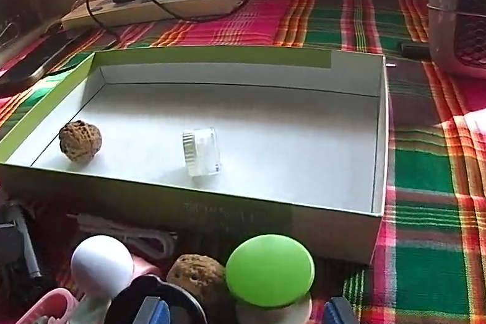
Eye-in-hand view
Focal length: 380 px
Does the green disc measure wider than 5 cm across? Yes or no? No
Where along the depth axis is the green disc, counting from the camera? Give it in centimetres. 14.0 cm
